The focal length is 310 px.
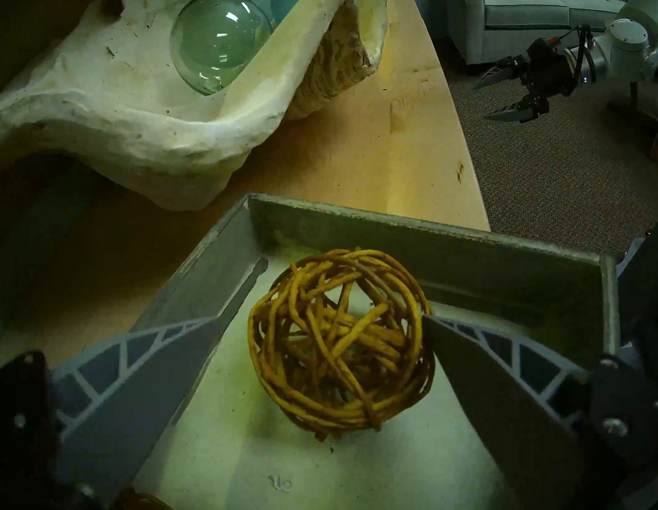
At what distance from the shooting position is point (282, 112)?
163mm

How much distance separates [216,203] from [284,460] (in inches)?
8.80

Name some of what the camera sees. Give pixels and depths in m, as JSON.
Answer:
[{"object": "large cream clam shell", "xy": [93, 100], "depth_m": 0.103}]

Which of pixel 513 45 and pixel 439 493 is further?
pixel 513 45

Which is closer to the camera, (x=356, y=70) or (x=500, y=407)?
(x=500, y=407)

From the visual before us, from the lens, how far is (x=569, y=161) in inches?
49.84

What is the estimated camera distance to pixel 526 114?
47.9cm

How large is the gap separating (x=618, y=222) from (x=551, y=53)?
3.287 ft

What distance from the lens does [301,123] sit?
0.344 metres

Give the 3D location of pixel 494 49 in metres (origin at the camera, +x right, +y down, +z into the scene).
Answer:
(1.101, -1.339, 1.764)

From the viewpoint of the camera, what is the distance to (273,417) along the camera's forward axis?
153 mm

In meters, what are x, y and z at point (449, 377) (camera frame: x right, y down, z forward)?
(0.038, 0.039, 0.095)

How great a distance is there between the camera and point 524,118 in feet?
1.590

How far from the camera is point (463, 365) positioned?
8.7 cm

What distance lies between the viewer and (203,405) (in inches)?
6.41

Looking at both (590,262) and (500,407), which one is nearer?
(500,407)

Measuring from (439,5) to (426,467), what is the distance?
3.143 meters

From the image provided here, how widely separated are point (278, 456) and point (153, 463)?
0.072 metres
